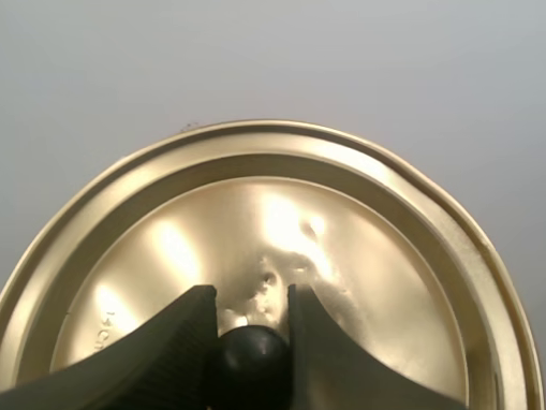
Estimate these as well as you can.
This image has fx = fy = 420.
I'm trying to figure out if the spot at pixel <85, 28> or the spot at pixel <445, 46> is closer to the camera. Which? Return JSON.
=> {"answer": "spot at pixel <85, 28>"}
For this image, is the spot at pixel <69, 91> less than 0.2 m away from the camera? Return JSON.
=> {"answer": false}
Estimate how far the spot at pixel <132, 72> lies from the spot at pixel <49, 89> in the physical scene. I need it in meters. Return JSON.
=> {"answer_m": 0.063}
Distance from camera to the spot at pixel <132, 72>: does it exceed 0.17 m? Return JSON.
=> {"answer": true}
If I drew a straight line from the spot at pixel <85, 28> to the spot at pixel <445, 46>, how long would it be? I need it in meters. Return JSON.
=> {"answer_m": 0.317}
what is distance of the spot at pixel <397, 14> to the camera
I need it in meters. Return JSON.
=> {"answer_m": 0.373}
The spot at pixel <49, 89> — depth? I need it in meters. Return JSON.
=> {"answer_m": 0.329}
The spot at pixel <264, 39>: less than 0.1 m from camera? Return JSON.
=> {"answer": false}
